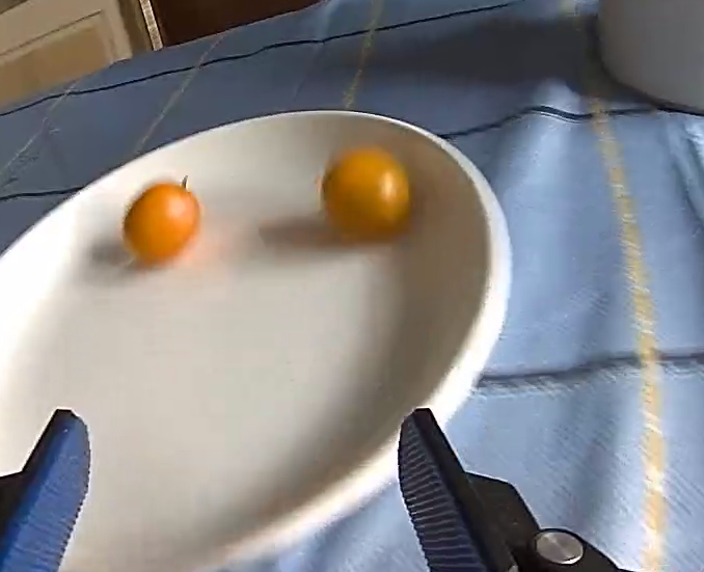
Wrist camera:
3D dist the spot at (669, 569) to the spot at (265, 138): 278 millimetres
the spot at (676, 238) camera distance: 242 millimetres
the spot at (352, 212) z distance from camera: 271 millimetres
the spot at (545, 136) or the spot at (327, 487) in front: the spot at (327, 487)
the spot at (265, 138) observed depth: 335 millimetres
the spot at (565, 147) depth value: 304 millimetres
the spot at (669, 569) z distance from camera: 154 millimetres
